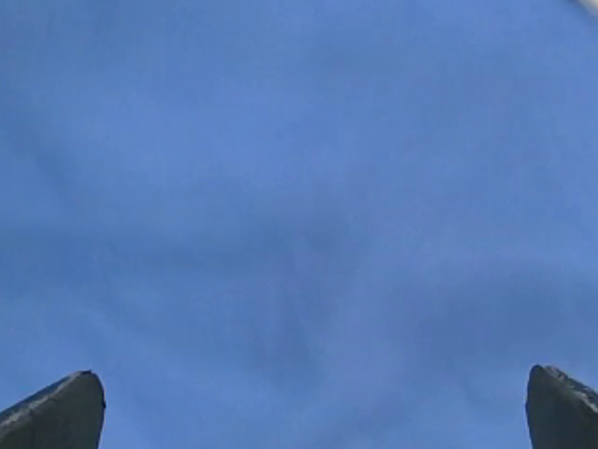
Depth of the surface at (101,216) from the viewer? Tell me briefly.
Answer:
The surface at (101,216) is at a depth of 306 mm.
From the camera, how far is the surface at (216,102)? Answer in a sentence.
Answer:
Looking through the camera, the surface at (216,102) is about 294 mm away.
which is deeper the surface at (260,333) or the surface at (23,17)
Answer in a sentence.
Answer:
Between the surface at (260,333) and the surface at (23,17), the greater distance from the camera belongs to the surface at (260,333).
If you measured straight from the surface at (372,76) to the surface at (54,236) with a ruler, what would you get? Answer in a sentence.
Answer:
The distance separating the surface at (372,76) and the surface at (54,236) is roughly 146 mm.
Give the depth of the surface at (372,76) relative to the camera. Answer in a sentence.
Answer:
The surface at (372,76) has a depth from the camera of 296 mm.
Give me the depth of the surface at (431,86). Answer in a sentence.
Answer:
The picture puts the surface at (431,86) at a depth of 299 mm.
